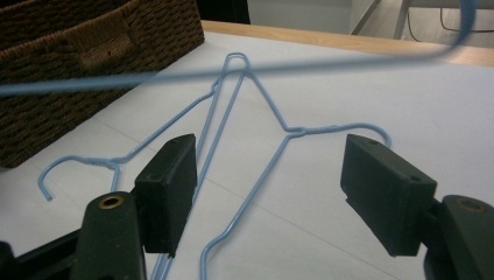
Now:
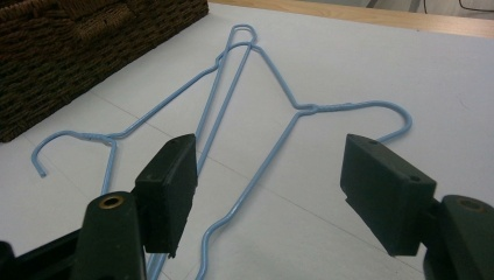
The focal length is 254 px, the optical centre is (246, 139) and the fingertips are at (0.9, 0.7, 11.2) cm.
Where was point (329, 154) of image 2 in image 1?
[317, 173]
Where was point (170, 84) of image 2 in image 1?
[169, 110]
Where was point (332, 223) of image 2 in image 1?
[322, 237]
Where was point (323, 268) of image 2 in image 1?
out of view
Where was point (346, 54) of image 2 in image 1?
[332, 79]
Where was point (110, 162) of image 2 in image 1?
[113, 185]
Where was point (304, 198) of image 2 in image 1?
[296, 215]
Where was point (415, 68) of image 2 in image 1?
[394, 92]
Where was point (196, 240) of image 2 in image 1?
[195, 257]
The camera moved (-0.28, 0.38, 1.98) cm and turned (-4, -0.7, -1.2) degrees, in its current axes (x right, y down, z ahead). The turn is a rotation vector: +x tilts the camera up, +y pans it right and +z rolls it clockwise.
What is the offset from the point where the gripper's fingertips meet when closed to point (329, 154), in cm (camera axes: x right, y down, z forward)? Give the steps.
Same point in image 1: (317, 173)
Lens distortion: small
Without the rotation = (317, 173) rotated by (4, 0.7, 1.2) degrees = (319, 157)
Parallax in x = 319 - 329 = -10 px
Pixels from centre = 319 - 246 = 73 px
Depth = (focal length * move right - pixels from centre * move ahead) / parallax = (254 * (-0.28) - 73 * 1.98) / (-10) = (-71.12 - 144.54) / (-10) = -215.66 / (-10) = 21.6 cm
Right of the camera = (x - centre x) * depth / focal length = (329 - 246) * 21.6 / 254 = 7.1 cm
Down from the camera = (y - centre y) * depth / focal length = (154 - 139) * 21.6 / 254 = 1.3 cm
From the fingertips = (right, down, depth) - fingertips = (7.1, 1.3, 21.6) - (0.9, 0.7, 11.2) = (6.2, 0.6, 10.4) cm
Between the fingers? no
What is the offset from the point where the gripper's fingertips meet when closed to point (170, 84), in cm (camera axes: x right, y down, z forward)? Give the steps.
Same point in image 1: (169, 110)
Lens distortion: small
Without the rotation = (169, 110) rotated by (4, 0.7, 1.2) degrees = (172, 90)
Parallax in y = 90 - 84 = 6 px, too small to triangulate
Depth: about 32.4 cm
Right of the camera = (x - centre x) * depth / focal length = (170 - 246) * 32.4 / 254 = -9.7 cm
Down from the camera = (y - centre y) * depth / focal length = (84 - 139) * 32.4 / 254 = -7.0 cm
From the fingertips = (right, down, depth) - fingertips = (-9.7, -7.0, 32.4) - (0.9, 0.7, 11.2) = (-10.6, -7.7, 21.2) cm
Between the fingers? no
